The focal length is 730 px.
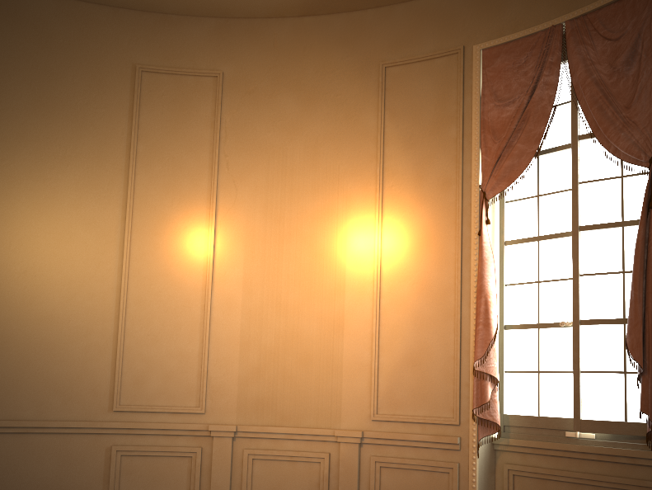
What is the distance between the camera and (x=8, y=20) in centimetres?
590

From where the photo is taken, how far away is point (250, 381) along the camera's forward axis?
18.8ft

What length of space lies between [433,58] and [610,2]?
1.38m

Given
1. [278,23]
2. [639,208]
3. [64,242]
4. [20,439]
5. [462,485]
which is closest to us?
[639,208]

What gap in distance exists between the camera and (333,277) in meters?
5.74

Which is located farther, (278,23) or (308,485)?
(278,23)

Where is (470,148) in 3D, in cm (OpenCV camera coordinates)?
(106, -70, 542)

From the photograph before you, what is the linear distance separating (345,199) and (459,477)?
229 cm

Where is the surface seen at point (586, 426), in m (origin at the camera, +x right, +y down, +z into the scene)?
(1.65, 1.15, 4.54)

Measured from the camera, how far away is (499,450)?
16.8 feet

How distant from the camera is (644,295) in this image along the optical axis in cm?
423

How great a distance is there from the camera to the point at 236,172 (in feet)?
19.9

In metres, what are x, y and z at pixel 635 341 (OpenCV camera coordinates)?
(1.79, 0.55, 4.16)

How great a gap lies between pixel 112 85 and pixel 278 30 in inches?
56.7

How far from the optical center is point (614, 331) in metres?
4.56

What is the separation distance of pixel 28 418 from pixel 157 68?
2.97 metres

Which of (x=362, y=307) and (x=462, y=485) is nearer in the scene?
(x=462, y=485)

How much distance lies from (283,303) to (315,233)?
0.61 metres

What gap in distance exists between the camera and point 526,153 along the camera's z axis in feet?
16.8

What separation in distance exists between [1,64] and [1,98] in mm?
269

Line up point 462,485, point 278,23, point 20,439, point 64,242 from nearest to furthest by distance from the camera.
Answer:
point 462,485 → point 20,439 → point 64,242 → point 278,23

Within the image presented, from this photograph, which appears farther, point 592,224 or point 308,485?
point 308,485

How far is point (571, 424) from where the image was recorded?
472cm
